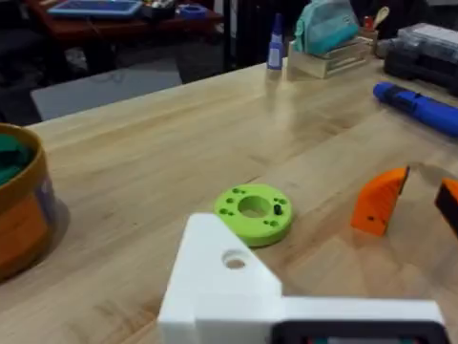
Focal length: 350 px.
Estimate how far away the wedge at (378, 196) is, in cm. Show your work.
Actual size ≈ 3.9 cm
Edges: (361, 189), (396, 203)
Size in pixels = √((396 - 361)² + (203 - 189)²) = 38 px
Depth = focal length · actual size / size in pixels = 350 · 3.9 / 38 = 35.9 cm
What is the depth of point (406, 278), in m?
0.36
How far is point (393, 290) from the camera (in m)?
0.35
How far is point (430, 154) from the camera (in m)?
0.56
